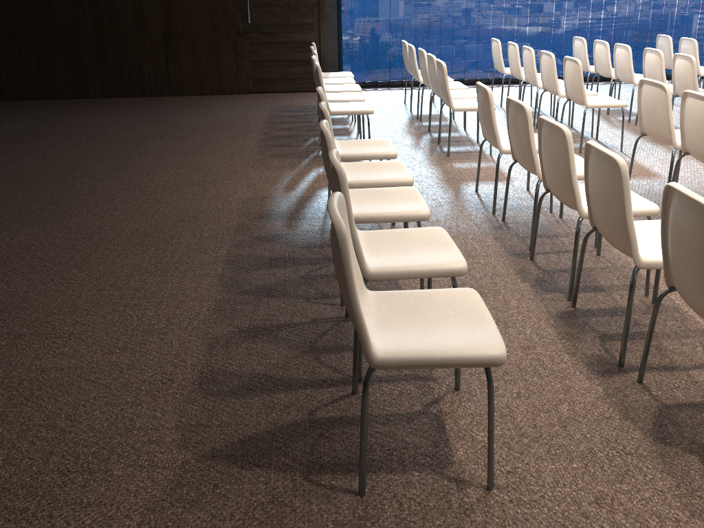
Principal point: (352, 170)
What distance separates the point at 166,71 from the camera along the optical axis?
937cm

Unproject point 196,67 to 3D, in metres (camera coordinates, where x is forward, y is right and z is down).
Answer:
(9.39, -2.42, -1.61)

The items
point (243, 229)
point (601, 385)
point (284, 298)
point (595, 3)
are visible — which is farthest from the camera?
point (595, 3)

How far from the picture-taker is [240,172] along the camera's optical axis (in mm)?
5404

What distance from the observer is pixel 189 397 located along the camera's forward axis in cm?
240

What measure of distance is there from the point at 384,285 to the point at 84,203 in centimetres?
267

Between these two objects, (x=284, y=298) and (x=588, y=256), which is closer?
(x=284, y=298)

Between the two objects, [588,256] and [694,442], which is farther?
[588,256]

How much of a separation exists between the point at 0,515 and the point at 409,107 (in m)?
6.93

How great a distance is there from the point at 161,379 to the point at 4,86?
844cm

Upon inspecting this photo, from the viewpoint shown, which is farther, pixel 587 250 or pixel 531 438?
pixel 587 250

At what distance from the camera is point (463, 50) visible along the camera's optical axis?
388 inches

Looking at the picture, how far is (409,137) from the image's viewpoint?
6.59 meters

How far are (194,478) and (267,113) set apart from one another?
630cm

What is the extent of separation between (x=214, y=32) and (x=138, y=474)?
802cm

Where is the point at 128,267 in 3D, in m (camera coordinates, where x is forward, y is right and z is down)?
(3.54, -1.31, 0.57)

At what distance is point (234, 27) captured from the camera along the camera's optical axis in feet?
30.5

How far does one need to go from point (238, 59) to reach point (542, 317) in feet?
24.4

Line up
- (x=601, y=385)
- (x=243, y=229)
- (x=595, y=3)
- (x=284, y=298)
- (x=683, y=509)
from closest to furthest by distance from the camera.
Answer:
(x=683, y=509), (x=601, y=385), (x=284, y=298), (x=243, y=229), (x=595, y=3)

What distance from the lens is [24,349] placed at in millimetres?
2740

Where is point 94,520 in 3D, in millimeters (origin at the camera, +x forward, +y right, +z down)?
(1842, -787, 1067)

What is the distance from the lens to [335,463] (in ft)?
6.71

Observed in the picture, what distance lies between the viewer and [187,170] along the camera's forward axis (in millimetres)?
5475
